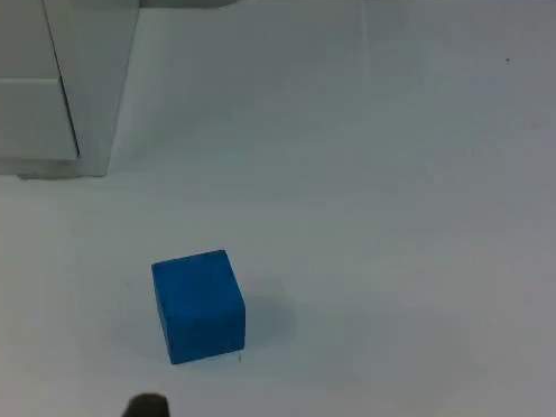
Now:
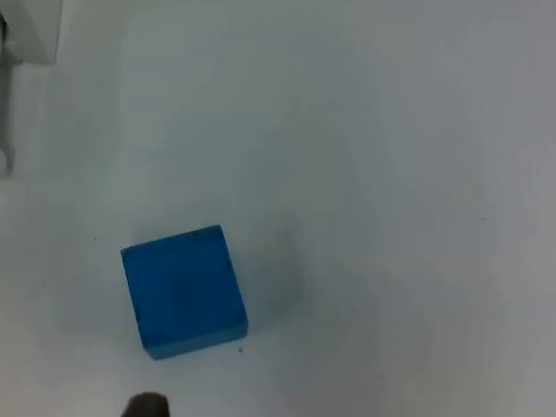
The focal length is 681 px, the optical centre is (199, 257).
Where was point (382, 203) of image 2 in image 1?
[348, 262]
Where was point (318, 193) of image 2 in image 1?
[299, 255]
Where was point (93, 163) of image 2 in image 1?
[129, 236]
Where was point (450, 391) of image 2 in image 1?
[409, 388]
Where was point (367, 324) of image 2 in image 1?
[340, 341]
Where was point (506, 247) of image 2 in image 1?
[443, 290]
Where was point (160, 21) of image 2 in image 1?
[182, 153]
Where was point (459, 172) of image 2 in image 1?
[403, 242]
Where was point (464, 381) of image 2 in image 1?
[420, 381]
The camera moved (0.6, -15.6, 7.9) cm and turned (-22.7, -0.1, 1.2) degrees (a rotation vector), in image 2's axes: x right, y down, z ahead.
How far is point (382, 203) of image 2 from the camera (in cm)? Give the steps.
Match in image 1: (348, 262)
Lens distortion: small
With the camera's turn undone = (348, 262) rotated by (22.7, 0.1, -1.2) degrees = (359, -26)
Parallax in y = -26 - 203 = -229 px
Pixels from centre = -26 - 257 = -283 px
Depth = (focal length * move down - pixels from centre * move ahead) / parallax = (681 * (-15.6) - (-283) * 7.9) / (-229) = (-10623.6 - (-2235.7)) / (-229) = -8387.9 / (-229) = 36.6 cm
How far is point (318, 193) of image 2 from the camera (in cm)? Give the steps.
Match in image 1: (299, 255)
Lens distortion: small
With the camera's turn undone = (299, 255) rotated by (22.7, 0.1, -1.2) degrees = (306, -33)
Parallax in y = -33 - 193 = -226 px
Pixels from centre = -33 - 257 = -290 px
Depth = (focal length * move down - pixels from centre * move ahead) / parallax = (681 * (-15.6) - (-290) * 7.9) / (-226) = (-10623.6 - (-2291)) / (-226) = -8332.6 / (-226) = 36.9 cm
